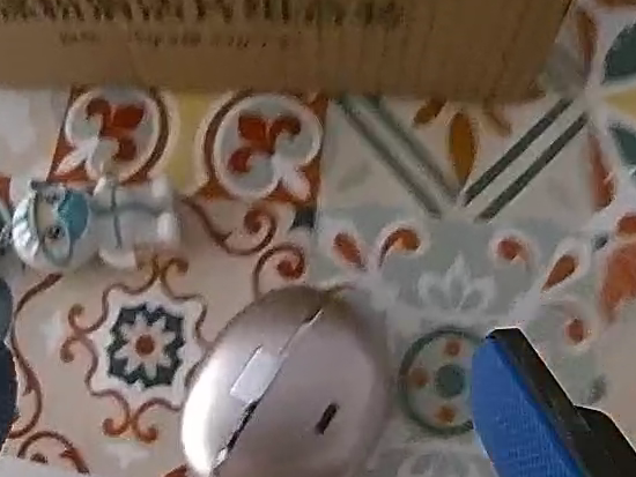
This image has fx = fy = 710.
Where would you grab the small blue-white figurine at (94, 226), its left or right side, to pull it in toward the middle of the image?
right
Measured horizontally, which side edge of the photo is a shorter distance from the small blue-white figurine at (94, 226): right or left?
left
